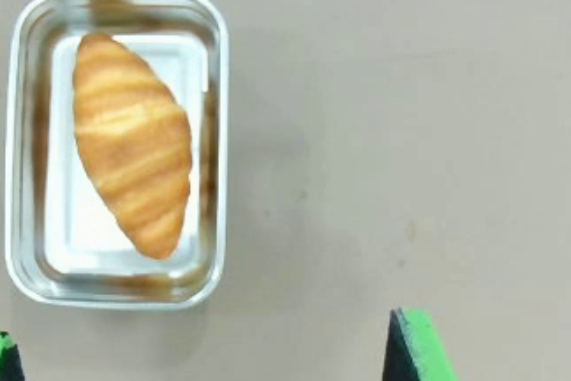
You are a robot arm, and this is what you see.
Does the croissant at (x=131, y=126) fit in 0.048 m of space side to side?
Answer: No
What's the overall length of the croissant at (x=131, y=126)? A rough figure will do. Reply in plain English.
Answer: Looks like 0.12 m.
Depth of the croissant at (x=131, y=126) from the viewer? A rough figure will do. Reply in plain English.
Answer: Its depth is about 0.37 m.
